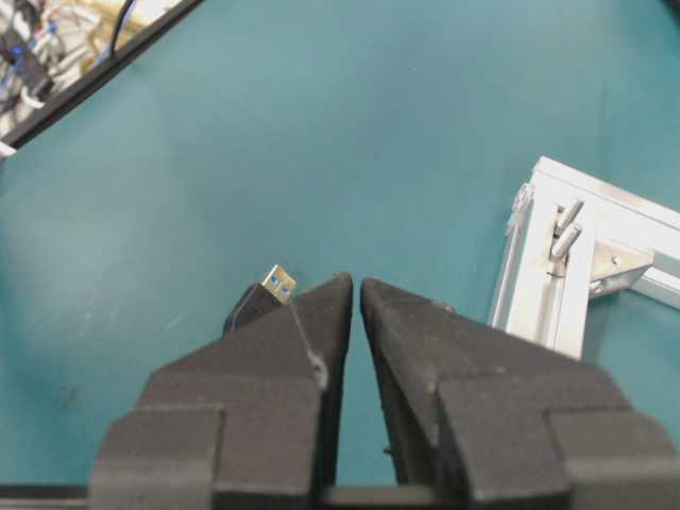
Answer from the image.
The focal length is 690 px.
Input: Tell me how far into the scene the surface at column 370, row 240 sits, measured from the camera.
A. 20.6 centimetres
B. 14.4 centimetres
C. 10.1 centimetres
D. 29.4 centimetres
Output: D
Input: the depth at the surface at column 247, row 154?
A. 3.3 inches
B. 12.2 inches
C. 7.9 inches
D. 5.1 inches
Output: B
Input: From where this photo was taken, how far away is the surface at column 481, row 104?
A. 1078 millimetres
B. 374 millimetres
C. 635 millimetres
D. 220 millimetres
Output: B
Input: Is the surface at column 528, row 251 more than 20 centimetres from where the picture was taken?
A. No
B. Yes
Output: B
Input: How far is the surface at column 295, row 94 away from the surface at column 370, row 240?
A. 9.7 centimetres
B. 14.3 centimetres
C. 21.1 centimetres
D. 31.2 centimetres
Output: A
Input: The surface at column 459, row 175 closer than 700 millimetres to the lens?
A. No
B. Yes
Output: B
